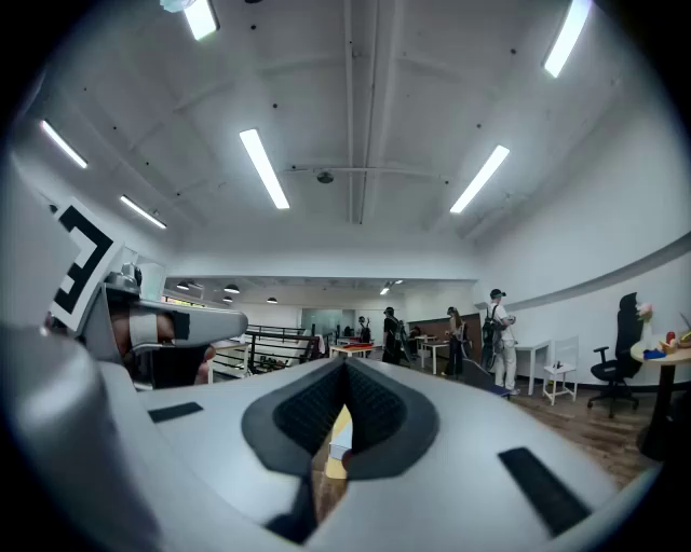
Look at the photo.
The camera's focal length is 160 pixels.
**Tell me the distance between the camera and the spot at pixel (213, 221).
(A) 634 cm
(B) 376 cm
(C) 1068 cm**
B

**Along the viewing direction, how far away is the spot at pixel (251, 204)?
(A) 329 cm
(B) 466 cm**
A

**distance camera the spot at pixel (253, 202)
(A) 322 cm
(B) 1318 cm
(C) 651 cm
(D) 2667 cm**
A

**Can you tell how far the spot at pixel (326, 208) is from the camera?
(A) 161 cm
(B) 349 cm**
B

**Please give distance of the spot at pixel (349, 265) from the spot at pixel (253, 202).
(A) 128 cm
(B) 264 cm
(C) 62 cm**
B

